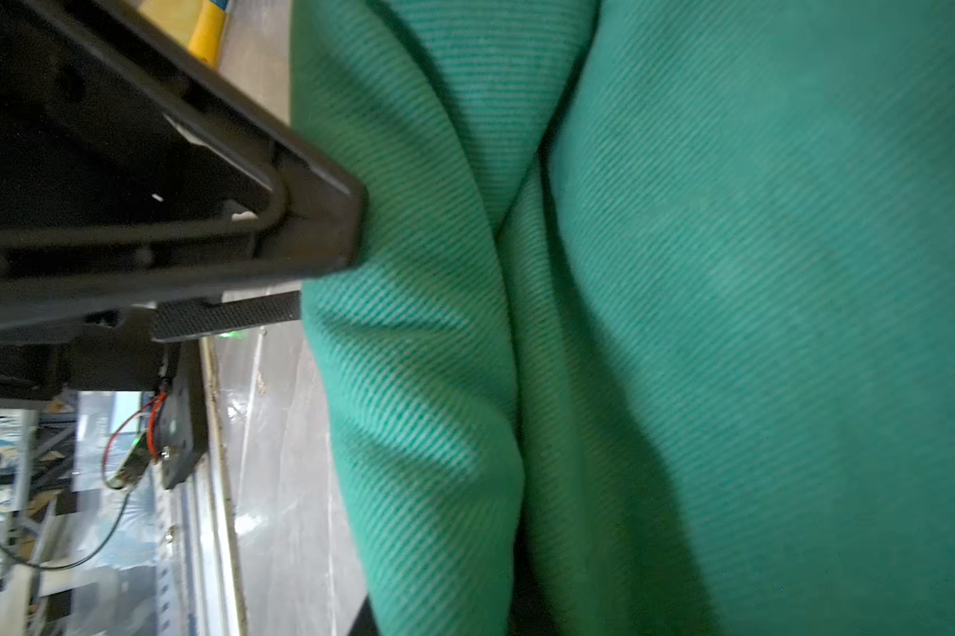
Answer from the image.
1. From fingertips to the green cloth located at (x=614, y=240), what's the distance?
(1) 0.7 inches
(2) 1.1 inches
(3) 3.1 inches
(4) 1.8 inches
3
